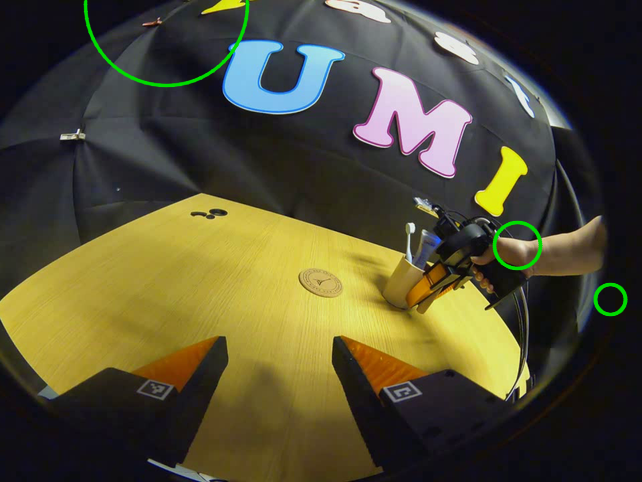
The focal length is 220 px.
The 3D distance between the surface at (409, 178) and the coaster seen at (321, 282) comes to 17.9 inches.
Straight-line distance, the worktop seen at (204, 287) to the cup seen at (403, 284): 14.1 inches.
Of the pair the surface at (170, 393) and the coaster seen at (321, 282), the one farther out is the coaster seen at (321, 282).
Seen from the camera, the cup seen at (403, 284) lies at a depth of 15.6 inches.
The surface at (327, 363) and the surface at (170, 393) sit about 8.4 inches from each other.
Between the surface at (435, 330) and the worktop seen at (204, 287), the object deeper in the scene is the surface at (435, 330).
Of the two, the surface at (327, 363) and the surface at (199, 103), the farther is the surface at (199, 103).
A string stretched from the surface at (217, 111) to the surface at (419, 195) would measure 26.7 inches.
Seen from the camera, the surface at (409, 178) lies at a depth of 23.5 inches.
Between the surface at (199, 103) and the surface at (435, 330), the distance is 34.3 inches.
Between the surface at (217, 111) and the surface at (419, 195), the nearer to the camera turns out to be the surface at (217, 111).
